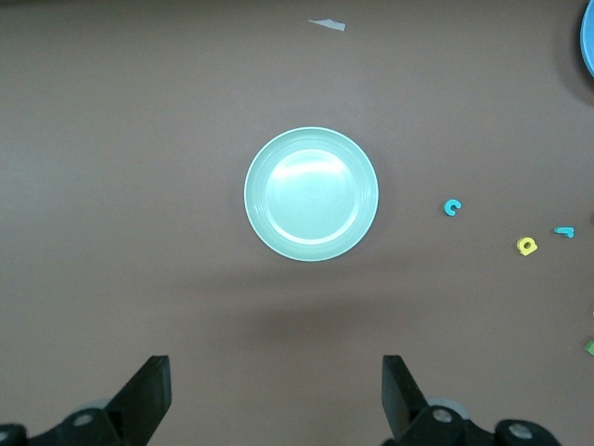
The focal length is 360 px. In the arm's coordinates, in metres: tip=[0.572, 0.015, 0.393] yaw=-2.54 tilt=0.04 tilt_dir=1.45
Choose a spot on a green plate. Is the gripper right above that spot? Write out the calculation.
Green plate: pixel (310, 192)
Where the gripper would land: (300, 236)
Gap right in the picture ≈ 0.016 m
Gap up in the picture ≈ 0.067 m
Picture right, in the arm's axes = (cos(yaw), sin(yaw)) = (cos(-2.54), sin(-2.54)) = (-0.824, -0.566)
Picture up, in the arm's axes = (-sin(yaw), cos(yaw)) = (0.566, -0.824)
Move = gap right × picture right + gap up × picture up = 0.016 × (-0.824, -0.566) + 0.067 × (0.566, -0.824) = (0.025, -0.064) m
New position = tip + move = (0.572, 0.015) + (0.025, -0.064) = (0.597, -0.049) m
Distance to move = √(0.025² + (-0.064)²) = 0.069 m
Lined up (within 0.02 m)? 0.069 ≥ 0.02, so no
